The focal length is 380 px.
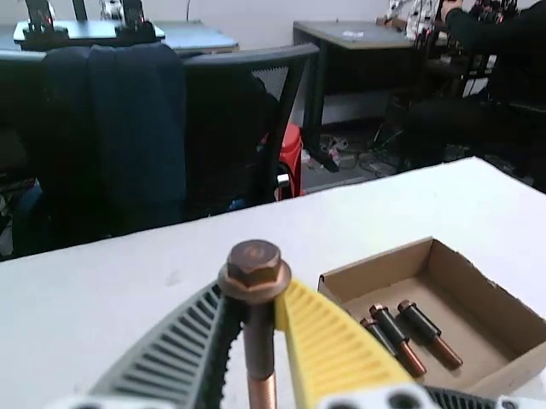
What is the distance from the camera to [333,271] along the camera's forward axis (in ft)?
1.175

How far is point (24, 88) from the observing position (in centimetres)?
45.7

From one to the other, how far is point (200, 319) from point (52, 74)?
0.444 meters

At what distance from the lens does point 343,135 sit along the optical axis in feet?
7.689

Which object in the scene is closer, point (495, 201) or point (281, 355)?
point (281, 355)

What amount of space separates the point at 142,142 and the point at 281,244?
0.207 meters

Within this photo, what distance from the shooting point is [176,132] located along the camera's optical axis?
0.481m

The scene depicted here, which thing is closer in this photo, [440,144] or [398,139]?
[440,144]

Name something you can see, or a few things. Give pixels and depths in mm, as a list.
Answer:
- bolt (253, 270): 103 mm

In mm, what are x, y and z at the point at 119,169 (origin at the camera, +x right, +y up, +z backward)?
(-187, 44, -466)

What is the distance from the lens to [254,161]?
2.448ft

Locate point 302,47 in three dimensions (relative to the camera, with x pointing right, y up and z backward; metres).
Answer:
(0.046, 0.254, -0.618)

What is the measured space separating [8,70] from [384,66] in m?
2.101

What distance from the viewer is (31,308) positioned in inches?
14.69

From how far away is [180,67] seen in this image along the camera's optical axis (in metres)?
0.460

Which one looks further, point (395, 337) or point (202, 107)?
point (202, 107)

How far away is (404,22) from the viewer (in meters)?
2.191

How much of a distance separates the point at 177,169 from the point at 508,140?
144.4 cm
